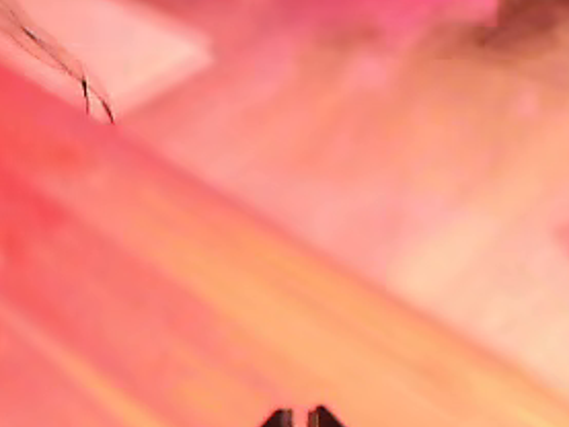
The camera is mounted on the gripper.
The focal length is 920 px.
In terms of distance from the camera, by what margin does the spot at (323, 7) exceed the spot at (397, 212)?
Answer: It's 1.9 ft deeper.
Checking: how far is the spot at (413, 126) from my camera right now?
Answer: Its depth is about 6.5 ft.
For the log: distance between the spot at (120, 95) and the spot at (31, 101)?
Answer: ~4.4 ft
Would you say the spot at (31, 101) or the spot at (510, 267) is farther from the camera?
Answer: The spot at (510, 267) sits farther back.
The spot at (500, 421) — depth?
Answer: 1.7 ft.
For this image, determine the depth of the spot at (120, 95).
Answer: About 6.7 ft from the camera.
